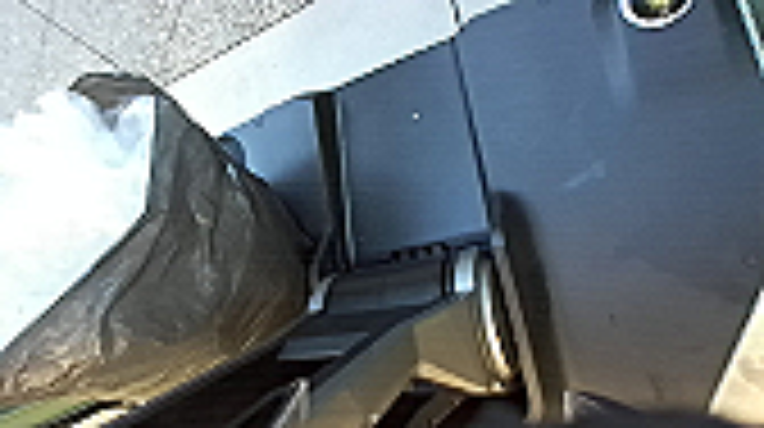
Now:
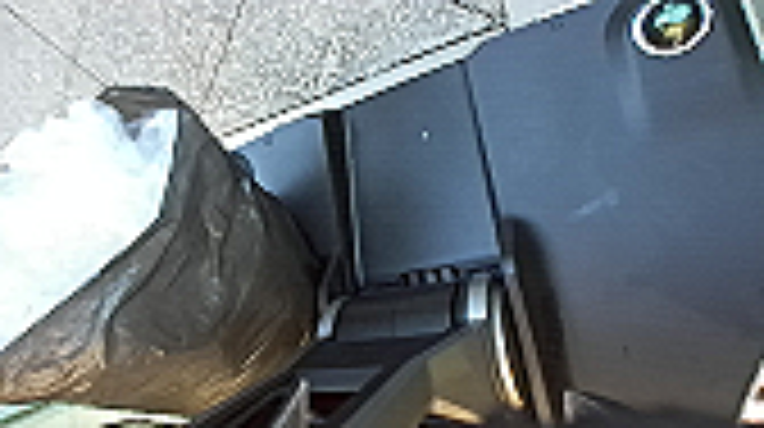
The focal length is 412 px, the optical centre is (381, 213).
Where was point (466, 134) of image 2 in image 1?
[457, 116]
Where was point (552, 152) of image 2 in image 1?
[540, 127]
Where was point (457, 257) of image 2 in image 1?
[447, 234]
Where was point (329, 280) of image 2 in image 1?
[320, 258]
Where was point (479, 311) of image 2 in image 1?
[466, 284]
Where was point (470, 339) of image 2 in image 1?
[457, 307]
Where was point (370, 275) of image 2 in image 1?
[361, 253]
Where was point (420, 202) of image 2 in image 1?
[411, 181]
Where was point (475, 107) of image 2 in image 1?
[466, 89]
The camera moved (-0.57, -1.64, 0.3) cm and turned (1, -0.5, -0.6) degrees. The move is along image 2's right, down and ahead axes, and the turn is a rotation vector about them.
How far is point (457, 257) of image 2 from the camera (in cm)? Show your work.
In image 1: (447, 234)
Lens distortion: small
Without the rotation = (447, 234) rotated by (-1, 0.5, 0.6) degrees = (451, 242)
Parallax in y = 242 - 257 = -15 px
Pixels from centre = 242 - 213 = 29 px
Depth = (focal length * move down - pixels from centre * move ahead) / parallax = (412 * (-1.64) - 29 * 0.3) / (-15) = (-675.68 - 8.7) / (-15) = -684.38 / (-15) = 45.6 cm
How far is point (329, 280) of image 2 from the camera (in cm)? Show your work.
In image 1: (320, 258)
Lens distortion: small
Without the rotation = (320, 258) rotated by (-1, 0.5, 0.6) degrees = (323, 265)
Parallax in y = 265 - 280 = -15 px
Pixels from centre = 265 - 213 = 52 px
Depth = (focal length * move down - pixels from centre * move ahead) / parallax = (412 * (-1.64) - 52 * 0.3) / (-15) = (-675.68 - 15.6) / (-15) = -691.28 / (-15) = 46.1 cm
